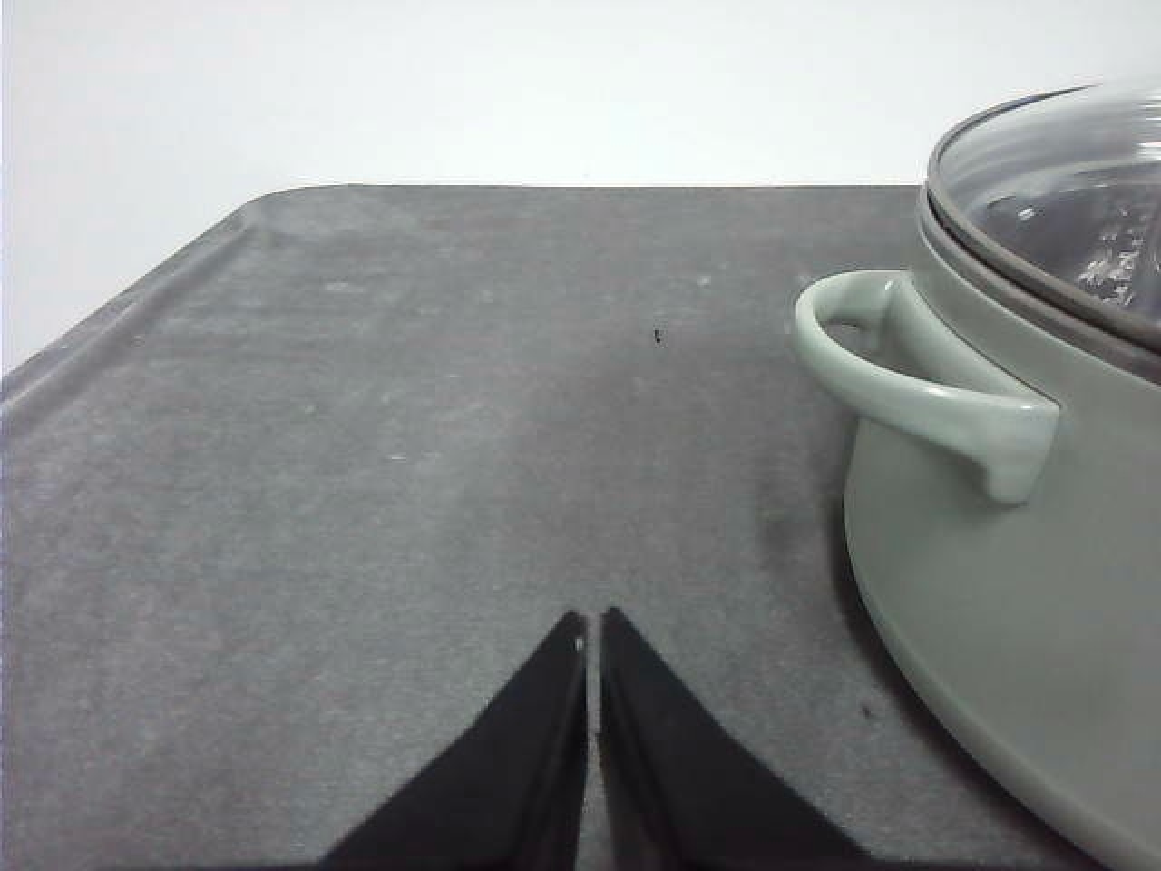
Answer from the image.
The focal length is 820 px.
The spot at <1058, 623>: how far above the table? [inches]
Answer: 3.1 inches.
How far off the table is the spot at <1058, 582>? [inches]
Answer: 3.5 inches.
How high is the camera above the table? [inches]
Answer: 8.4 inches.
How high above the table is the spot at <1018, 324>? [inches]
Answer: 5.4 inches.
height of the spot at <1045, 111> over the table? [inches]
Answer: 5.9 inches.
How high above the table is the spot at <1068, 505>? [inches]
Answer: 4.2 inches.
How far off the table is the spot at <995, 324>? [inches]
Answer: 5.3 inches.
